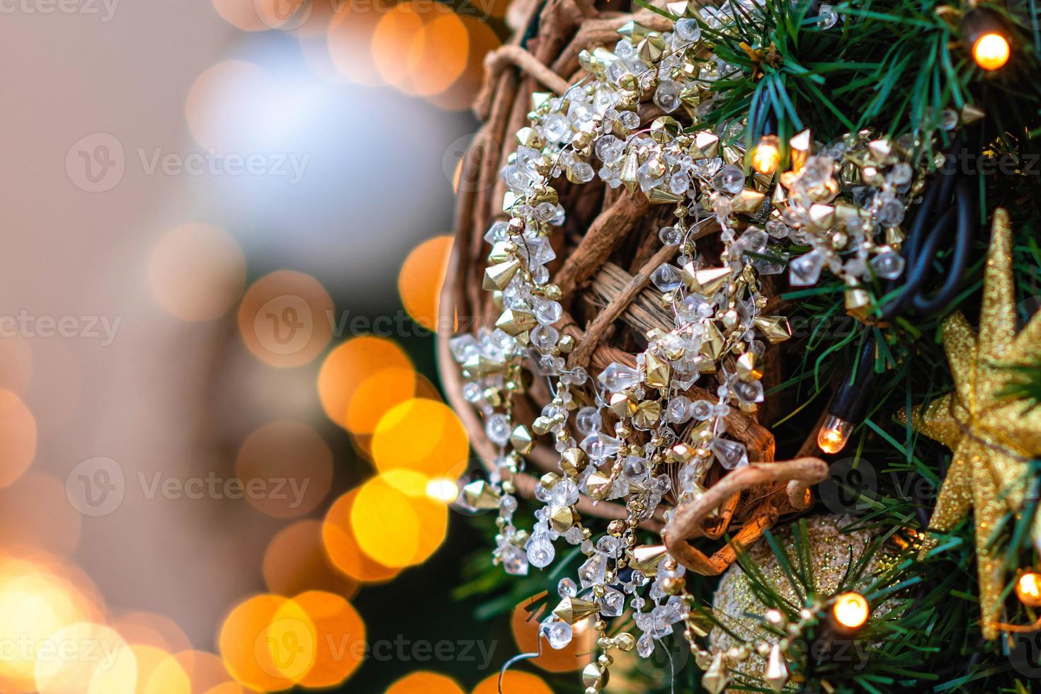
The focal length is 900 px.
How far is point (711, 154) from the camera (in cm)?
33.1
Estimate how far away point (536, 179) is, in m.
0.36
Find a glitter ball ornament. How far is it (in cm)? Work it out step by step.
Location: (775, 576)
Edge pixels: (712, 652), (864, 530)
Span in pixels = √((864 - 712)² + (652 - 530)²) = 195 px
Actual span ≈ 7.5 cm
Distance from the camera = focal length · actual span / span in pixels = 900 · 7.5 / 195 = 34.6 cm
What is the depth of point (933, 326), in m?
0.31
